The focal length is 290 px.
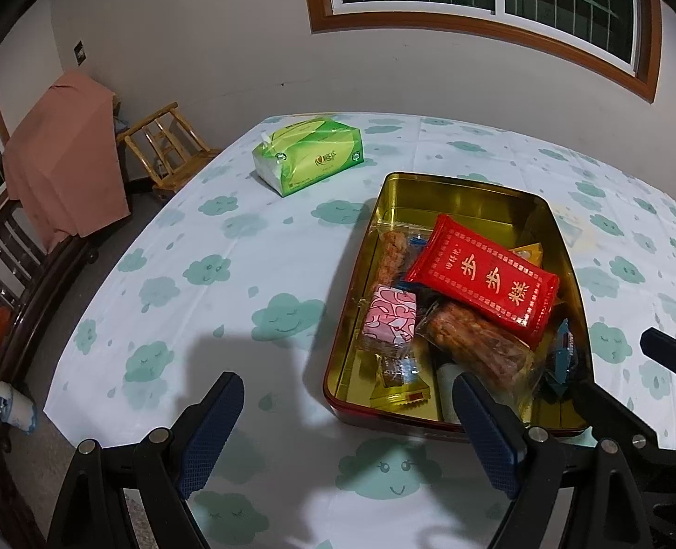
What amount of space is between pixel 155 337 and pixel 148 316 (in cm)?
3.5

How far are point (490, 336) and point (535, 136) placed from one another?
123.6 cm

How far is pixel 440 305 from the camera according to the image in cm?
18.8

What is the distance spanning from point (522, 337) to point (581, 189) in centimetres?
37.1

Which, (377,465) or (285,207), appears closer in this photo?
(377,465)

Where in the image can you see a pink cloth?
[65, 162]

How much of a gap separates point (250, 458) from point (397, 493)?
104 mm

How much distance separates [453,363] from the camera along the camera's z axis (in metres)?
0.175

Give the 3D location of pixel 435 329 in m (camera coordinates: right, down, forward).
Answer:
(0.063, 0.035, 0.178)

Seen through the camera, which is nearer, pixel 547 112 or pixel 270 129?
pixel 270 129

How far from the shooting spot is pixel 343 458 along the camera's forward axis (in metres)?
0.161

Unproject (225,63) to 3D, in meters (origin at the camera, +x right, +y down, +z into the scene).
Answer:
(-0.565, -1.064, 1.071)

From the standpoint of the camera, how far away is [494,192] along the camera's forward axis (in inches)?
10.14

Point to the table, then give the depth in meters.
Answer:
(238, 269), 0.287 meters

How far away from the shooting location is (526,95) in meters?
0.811

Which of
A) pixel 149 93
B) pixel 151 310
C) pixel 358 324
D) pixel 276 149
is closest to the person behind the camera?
pixel 358 324

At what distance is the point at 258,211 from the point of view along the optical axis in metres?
0.349

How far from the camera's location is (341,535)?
0.409ft

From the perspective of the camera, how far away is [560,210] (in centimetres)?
29.8
